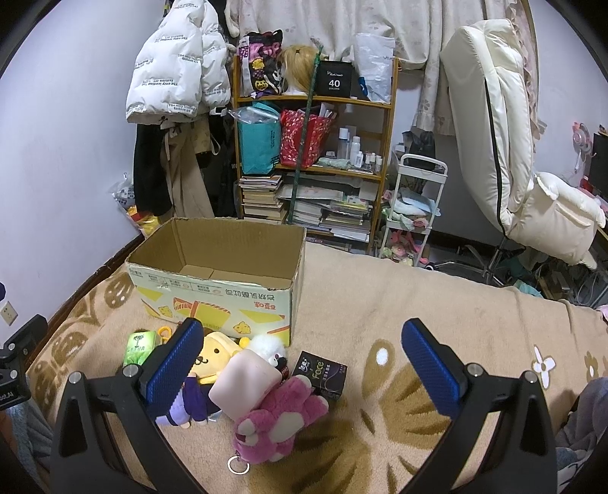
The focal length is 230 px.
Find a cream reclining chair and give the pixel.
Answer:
[505, 144]

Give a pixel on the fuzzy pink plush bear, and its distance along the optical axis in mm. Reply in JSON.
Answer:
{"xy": [279, 422], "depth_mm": 188}

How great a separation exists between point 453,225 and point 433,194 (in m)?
0.359

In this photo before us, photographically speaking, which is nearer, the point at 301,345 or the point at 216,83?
the point at 301,345

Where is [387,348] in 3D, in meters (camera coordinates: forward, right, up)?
(0.310, 0.126, -0.143)

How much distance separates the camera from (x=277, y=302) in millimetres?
254

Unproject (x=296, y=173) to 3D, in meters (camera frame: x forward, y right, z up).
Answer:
(0.922, -0.025, 0.324)

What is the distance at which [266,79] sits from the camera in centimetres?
80.3

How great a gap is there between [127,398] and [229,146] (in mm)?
1247

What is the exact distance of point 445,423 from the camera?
203 mm

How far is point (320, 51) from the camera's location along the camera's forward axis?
0.696 metres

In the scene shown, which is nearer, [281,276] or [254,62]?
[281,276]

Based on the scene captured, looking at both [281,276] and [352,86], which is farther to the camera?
[352,86]

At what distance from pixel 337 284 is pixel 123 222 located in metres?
1.221

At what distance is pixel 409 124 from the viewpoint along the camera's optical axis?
976 millimetres

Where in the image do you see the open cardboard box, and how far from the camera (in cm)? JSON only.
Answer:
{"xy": [213, 281], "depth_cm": 24.7}

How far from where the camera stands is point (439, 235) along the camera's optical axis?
1262mm

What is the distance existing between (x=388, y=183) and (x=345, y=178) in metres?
0.201

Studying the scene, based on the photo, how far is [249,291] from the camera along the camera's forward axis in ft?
0.815

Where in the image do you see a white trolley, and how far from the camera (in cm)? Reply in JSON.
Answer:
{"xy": [414, 212], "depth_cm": 85.9}

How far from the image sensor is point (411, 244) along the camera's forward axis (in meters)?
1.186
